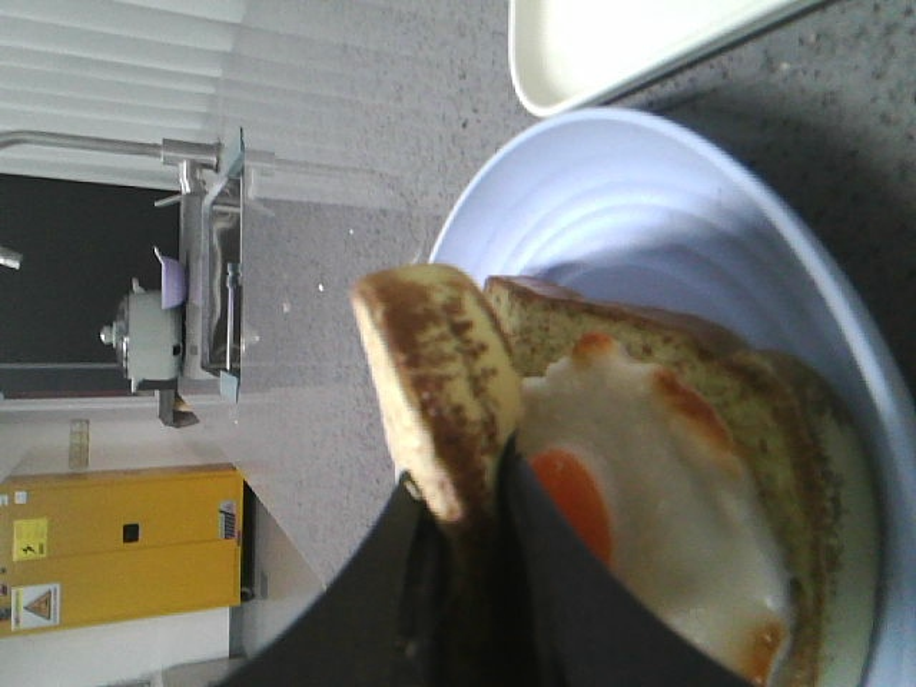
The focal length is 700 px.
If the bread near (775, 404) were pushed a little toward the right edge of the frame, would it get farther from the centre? yes
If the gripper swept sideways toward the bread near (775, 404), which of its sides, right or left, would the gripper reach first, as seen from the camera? left
